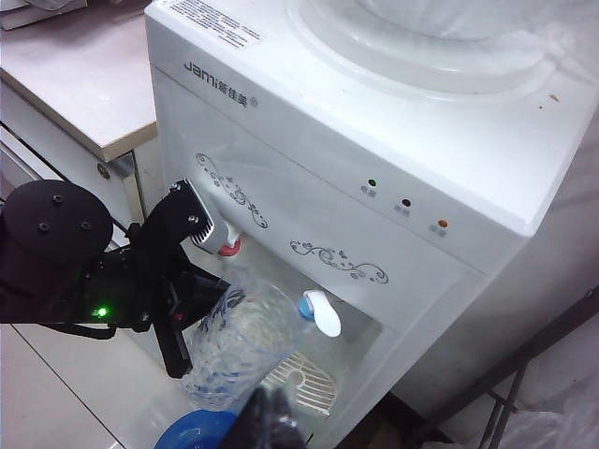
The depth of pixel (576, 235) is 52.7cm.
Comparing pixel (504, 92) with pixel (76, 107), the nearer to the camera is pixel (504, 92).
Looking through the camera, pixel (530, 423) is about 63.3cm away.
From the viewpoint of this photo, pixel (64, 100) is 52.7cm away.
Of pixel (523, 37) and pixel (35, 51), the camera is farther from pixel (35, 51).
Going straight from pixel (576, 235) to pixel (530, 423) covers 30.1cm.
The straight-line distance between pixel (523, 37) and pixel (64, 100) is 50.5cm.
